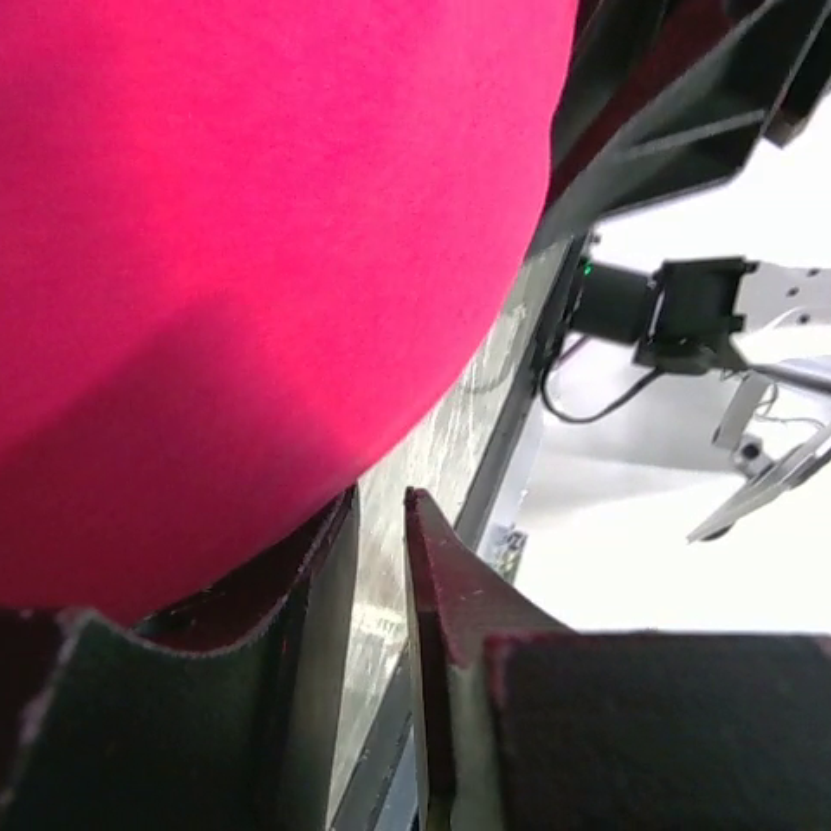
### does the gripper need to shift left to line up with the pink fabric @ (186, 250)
Yes

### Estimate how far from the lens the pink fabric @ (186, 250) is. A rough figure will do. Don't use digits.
Eight centimetres

